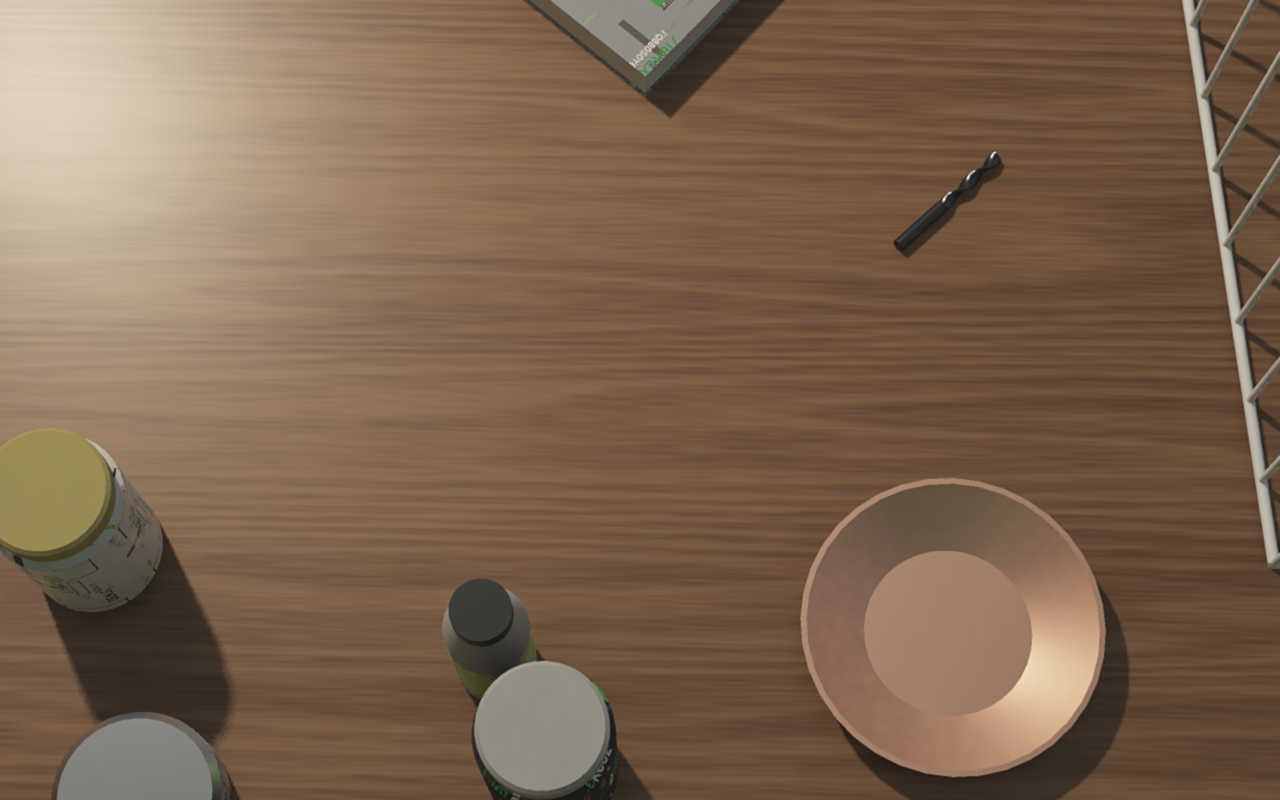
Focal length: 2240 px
- the spot at pixel 647,264 distance to camera: 48.6 inches
- the jar at 546,736 depth estimate: 40.4 inches
- viewer distance to the plate at 953,627: 45.9 inches
